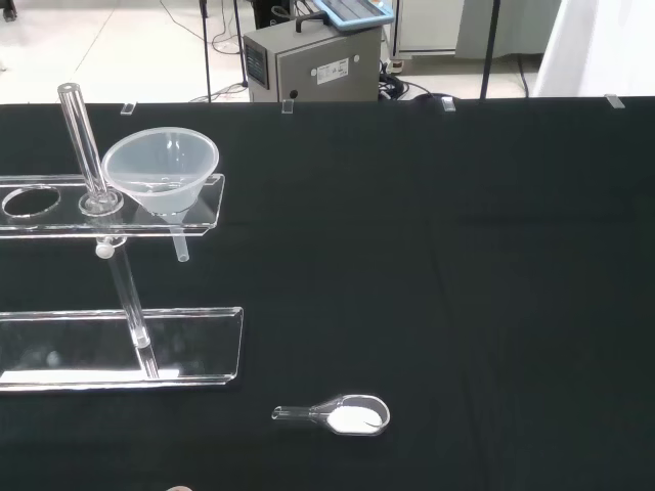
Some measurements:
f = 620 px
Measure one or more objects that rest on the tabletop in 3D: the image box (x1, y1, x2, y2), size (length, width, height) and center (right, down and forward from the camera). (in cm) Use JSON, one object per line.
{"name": "clear scoop", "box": [271, 395, 390, 436], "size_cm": [10.5, 3.0, 1.6], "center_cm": [0.2, 15.6, 56.9]}

